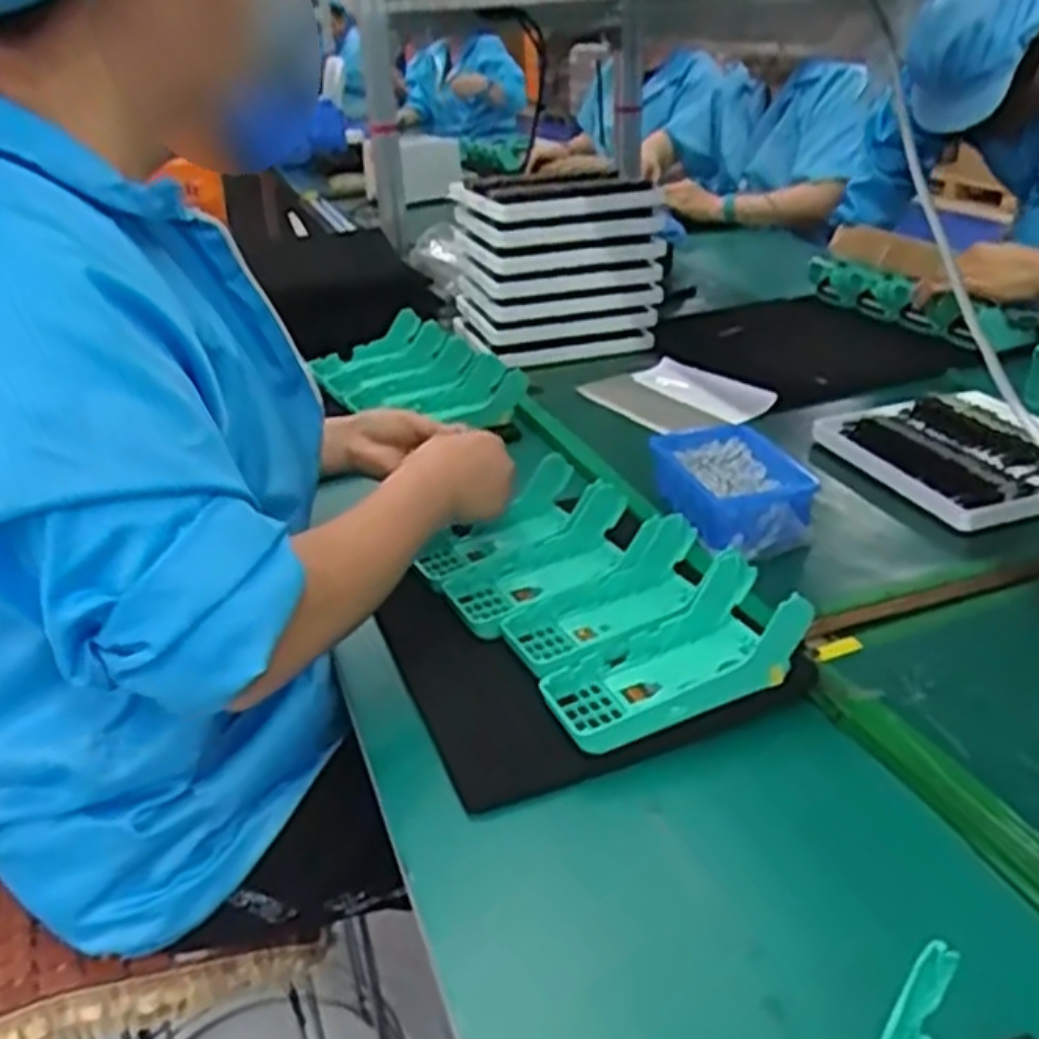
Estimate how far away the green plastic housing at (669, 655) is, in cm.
64.3
